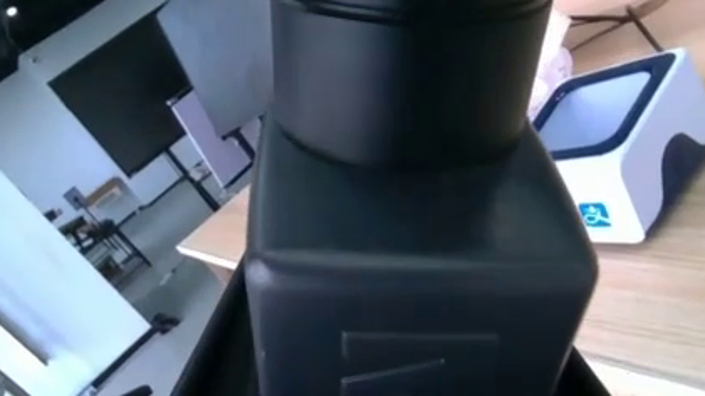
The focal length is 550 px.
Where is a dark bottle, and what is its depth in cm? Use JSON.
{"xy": [422, 272], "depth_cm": 5.6}
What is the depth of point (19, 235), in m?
3.65
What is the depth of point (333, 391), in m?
0.07
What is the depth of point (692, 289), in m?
0.28
